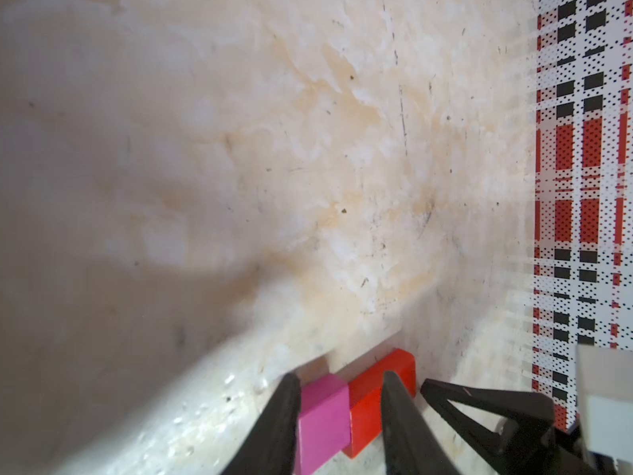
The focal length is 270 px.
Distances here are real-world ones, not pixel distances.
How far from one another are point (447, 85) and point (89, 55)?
0.745ft

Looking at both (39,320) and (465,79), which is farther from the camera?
(465,79)

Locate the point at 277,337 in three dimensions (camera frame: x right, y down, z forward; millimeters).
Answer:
(-17, 42, 124)

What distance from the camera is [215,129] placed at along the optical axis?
103 mm

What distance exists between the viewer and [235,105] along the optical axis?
0.107 m

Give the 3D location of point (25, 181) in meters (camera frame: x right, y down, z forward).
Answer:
(-0.075, -0.014, 0.075)

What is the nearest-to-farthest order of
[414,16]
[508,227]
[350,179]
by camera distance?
1. [350,179]
2. [414,16]
3. [508,227]

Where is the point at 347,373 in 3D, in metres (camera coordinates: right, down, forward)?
(0.019, 0.073, 0.154)

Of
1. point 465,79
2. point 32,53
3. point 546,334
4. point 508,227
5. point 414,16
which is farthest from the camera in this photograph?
point 546,334

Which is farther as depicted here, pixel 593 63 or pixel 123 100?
pixel 593 63

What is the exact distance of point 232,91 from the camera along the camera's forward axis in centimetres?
10.6

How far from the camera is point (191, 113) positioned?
9.8cm

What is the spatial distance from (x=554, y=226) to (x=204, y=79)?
0.586m

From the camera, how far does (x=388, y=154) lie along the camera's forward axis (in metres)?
0.167

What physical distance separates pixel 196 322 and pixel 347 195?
0.297 feet

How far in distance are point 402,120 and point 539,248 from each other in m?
0.477

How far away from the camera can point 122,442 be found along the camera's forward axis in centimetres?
9.1

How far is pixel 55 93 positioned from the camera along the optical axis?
0.077 metres

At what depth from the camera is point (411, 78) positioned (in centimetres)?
17.9

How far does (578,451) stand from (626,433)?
8.2 cm

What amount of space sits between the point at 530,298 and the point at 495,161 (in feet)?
0.829

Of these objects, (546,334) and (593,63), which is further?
(546,334)

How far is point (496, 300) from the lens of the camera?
31.0cm
